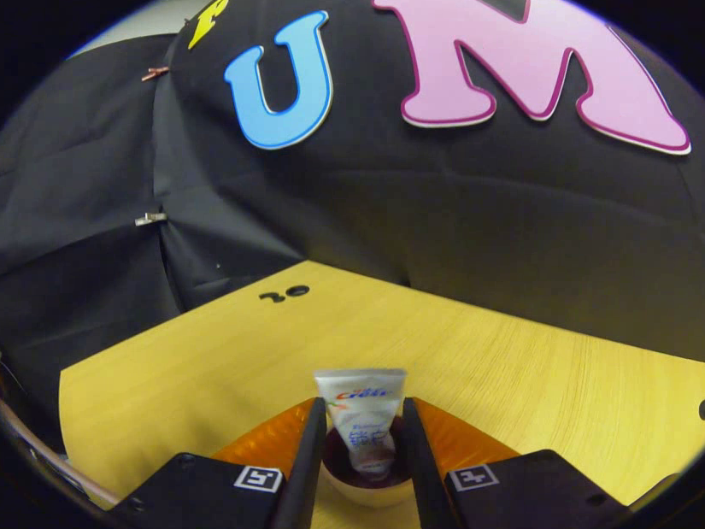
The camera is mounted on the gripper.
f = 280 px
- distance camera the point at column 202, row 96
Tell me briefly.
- 60.2 cm or so.
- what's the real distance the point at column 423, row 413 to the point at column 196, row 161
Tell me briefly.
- My estimate is 99.0 cm.
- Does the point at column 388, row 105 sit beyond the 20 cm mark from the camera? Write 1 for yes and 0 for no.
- 1
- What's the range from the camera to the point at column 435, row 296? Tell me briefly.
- It's about 52.4 cm away.
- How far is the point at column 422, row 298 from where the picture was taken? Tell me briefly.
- Maybe 52.2 cm.
